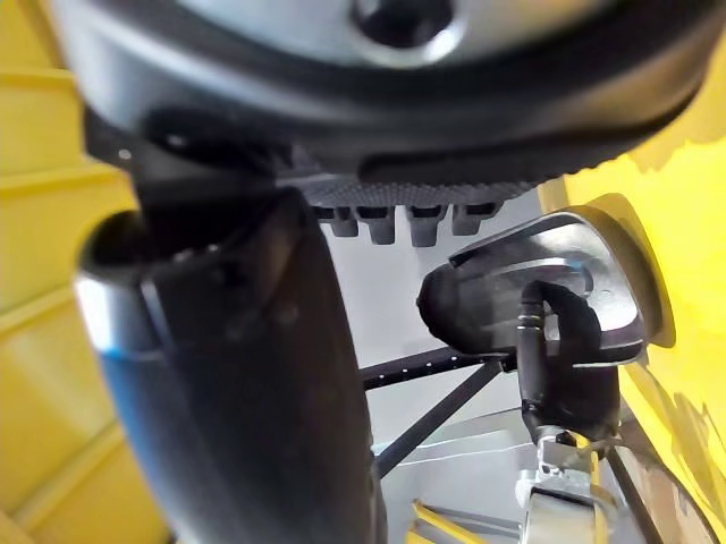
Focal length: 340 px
Question: What's the distance from my viewpoint to the point at (691, 228) (centimetres)? No need to be exact. Just the number.
Answer: 21

Question: What's the distance from my viewpoint to the point at (349, 413) (centimetres)? No need to be exact. Just the number.
Answer: 7

Question: What's the distance from my viewpoint to the point at (532, 172) (centimetres)? No need to be exact. Just the number.
Answer: 6

Question: What's the distance from my viewpoint to the point at (698, 286) (centimetres)? No need to be exact. Just the number.
Answer: 22

Question: What's the distance from my viewpoint to the point at (500, 266) (centimetres)? No need to be exact. Just the number.
Answer: 36

Question: What's the distance from my viewpoint to the point at (653, 289) (centimetres)? No need to be exact. Just the number.
Answer: 28

Question: distance camera the point at (168, 28)
In centimetres, please. No need to be exact. Just the number.
Answer: 4

Question: How far does the point at (653, 289) sit from the point at (349, 413) (centimetres)? No need to be exact. Just the number.
Answer: 32

